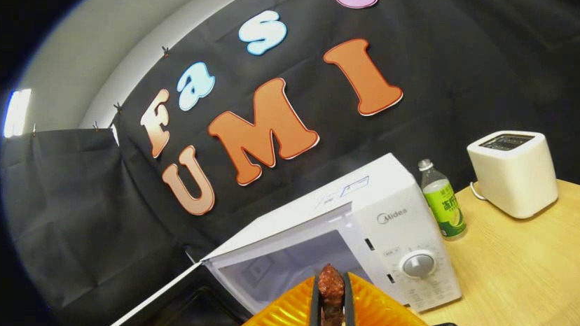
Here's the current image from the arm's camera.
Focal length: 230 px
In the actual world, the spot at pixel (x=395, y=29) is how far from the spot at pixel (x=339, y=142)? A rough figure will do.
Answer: 20 inches
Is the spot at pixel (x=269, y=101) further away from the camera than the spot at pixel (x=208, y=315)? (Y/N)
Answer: Y
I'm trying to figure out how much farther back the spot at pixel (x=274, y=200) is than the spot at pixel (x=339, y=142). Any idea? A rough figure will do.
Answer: 4 inches
